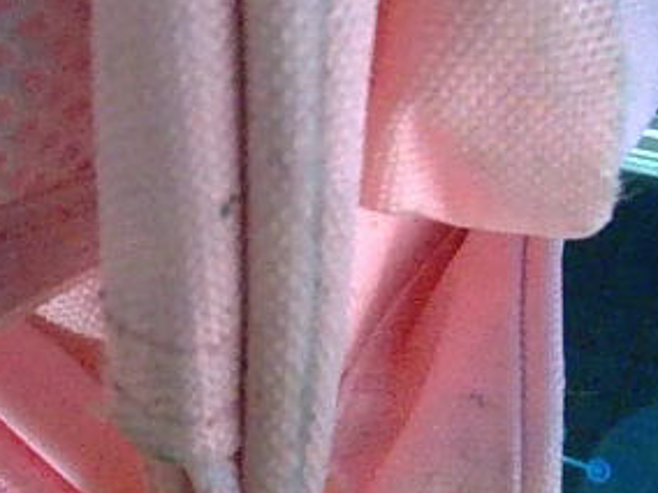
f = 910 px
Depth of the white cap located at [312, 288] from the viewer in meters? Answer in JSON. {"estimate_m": null}
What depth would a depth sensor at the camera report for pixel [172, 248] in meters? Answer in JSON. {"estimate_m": 0.058}
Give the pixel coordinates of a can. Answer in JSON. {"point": null}
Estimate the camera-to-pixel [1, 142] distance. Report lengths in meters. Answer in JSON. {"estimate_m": 0.078}
